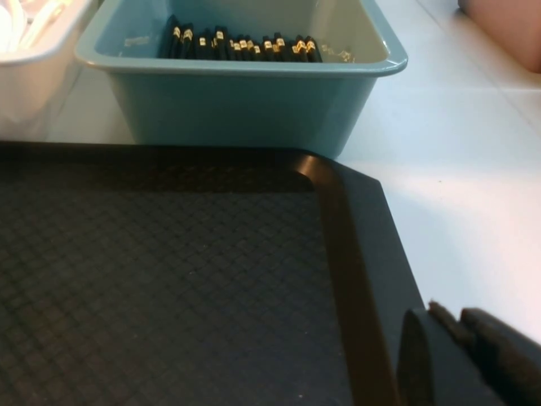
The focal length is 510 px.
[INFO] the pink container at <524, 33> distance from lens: 22 inches.
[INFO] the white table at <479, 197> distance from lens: 15 inches.
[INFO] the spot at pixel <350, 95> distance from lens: 14 inches.
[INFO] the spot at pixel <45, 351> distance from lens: 10 inches.
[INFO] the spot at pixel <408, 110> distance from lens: 19 inches.
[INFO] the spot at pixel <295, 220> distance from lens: 14 inches.
